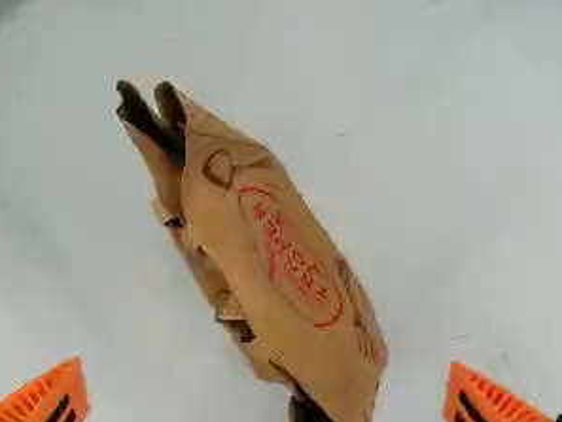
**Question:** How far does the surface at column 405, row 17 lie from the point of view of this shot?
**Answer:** 76.4 cm

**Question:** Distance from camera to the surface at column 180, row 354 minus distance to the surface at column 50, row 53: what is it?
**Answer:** -10.5 cm

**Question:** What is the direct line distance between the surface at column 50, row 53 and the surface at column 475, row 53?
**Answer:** 66.6 cm

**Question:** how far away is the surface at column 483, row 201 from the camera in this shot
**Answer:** 69.8 cm

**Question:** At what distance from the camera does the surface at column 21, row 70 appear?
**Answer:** 73.7 cm

